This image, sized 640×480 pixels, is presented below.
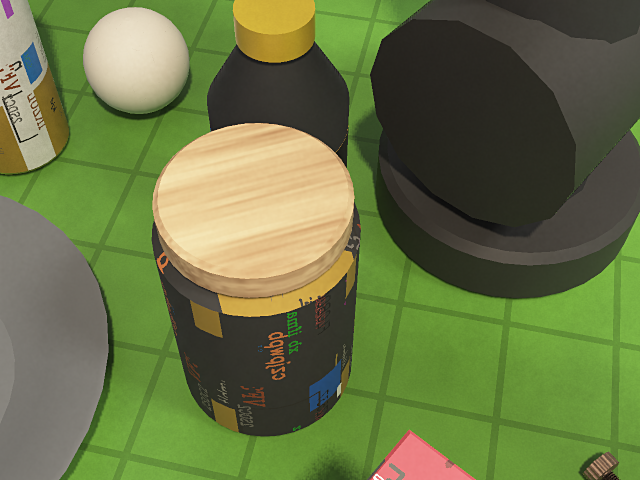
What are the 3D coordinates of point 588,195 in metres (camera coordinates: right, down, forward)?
(0.126, -0.021, 0.404)

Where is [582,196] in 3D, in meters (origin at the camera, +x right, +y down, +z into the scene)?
(0.123, -0.020, 0.404)

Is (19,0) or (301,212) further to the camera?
(19,0)

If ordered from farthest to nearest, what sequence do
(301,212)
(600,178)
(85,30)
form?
1. (85,30)
2. (600,178)
3. (301,212)

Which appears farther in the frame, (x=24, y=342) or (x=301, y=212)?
(x=24, y=342)

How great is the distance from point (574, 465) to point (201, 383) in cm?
16.0

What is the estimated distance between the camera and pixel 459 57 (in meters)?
0.327

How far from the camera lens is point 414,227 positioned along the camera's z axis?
15.81 inches

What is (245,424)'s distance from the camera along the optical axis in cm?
35.5

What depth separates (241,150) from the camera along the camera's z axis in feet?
0.995

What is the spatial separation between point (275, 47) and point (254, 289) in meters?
0.090

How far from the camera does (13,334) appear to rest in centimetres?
39.3

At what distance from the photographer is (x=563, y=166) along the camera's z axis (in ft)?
1.071

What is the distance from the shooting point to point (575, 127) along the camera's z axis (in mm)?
315

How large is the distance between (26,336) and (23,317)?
0.010 m

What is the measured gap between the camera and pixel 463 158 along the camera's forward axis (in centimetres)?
36.3

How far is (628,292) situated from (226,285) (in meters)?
0.225
